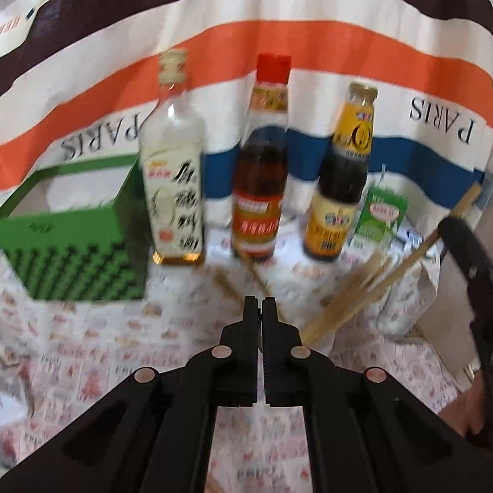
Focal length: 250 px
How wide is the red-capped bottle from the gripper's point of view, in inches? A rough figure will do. 2 in
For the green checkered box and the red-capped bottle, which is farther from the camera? The red-capped bottle
